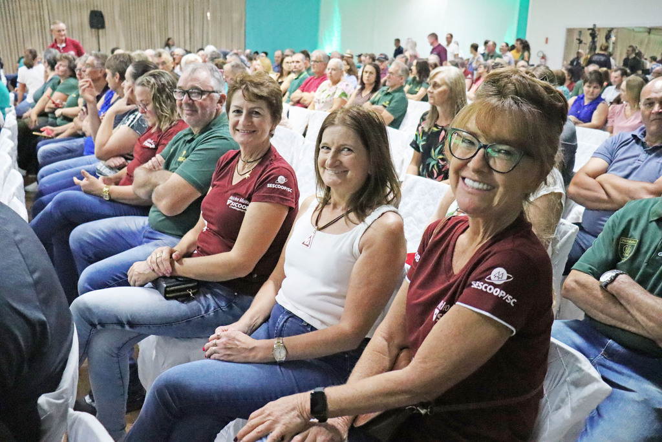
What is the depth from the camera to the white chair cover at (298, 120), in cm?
490.6
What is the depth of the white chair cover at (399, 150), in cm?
360.2
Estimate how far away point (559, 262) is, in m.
2.021
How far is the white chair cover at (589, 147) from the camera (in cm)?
390.0
